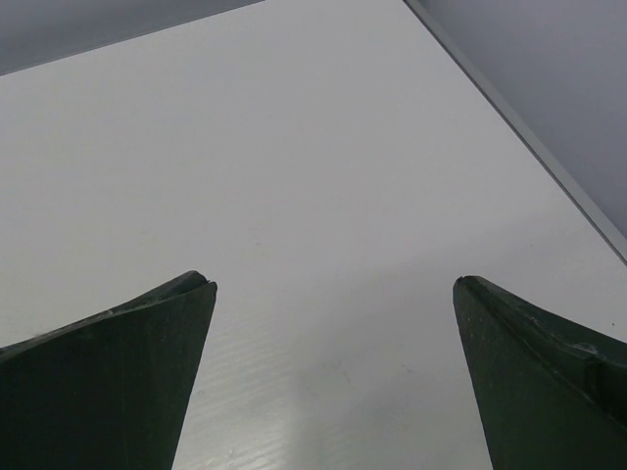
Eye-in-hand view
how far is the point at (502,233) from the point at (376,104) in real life about 6.0 inches
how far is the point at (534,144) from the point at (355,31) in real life about 8.1 inches
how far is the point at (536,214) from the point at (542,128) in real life about 3.8 inches
